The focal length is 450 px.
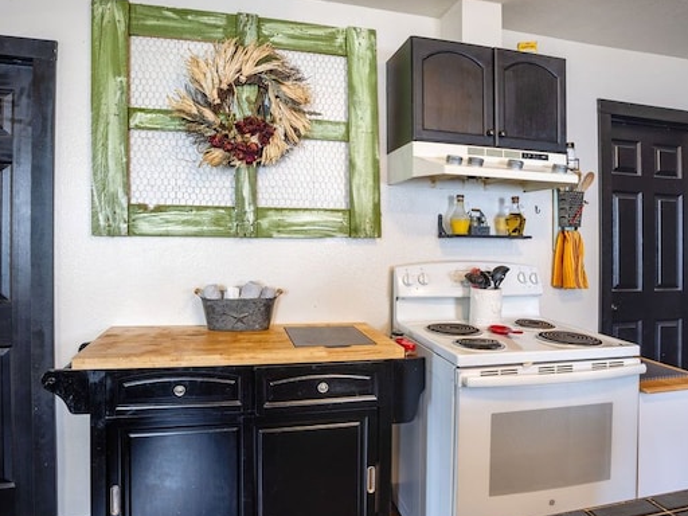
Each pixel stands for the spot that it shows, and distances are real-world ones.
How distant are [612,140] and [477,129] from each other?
46.4 inches

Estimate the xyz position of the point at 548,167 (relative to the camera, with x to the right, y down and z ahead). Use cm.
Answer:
(94, -42, 212)

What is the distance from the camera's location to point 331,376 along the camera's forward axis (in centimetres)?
165

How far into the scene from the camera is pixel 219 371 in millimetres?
1566

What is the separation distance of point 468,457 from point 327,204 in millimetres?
1252

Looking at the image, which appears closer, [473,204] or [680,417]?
[680,417]

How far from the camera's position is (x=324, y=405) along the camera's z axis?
5.37ft

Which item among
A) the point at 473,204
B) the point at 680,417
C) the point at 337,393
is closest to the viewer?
the point at 337,393

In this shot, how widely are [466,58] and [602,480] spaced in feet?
6.08

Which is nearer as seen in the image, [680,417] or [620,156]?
[680,417]

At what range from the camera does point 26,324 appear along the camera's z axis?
6.40 feet

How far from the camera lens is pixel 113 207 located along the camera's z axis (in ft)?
6.40

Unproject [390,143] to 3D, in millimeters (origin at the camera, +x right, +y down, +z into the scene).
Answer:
(228, -572, 2266)

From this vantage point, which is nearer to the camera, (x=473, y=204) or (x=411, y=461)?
(x=411, y=461)

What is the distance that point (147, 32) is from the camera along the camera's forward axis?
1.99 metres

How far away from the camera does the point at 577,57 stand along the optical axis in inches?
104

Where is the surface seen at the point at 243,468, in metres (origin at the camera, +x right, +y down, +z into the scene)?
(-0.35, 0.74, 1.58)

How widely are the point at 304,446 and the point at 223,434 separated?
291 mm

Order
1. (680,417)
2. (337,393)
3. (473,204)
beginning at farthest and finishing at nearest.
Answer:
(473,204)
(680,417)
(337,393)

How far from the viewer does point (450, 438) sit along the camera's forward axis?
5.52ft

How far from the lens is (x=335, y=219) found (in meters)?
2.21

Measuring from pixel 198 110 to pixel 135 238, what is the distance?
2.08 feet

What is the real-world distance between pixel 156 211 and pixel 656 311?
2.95m
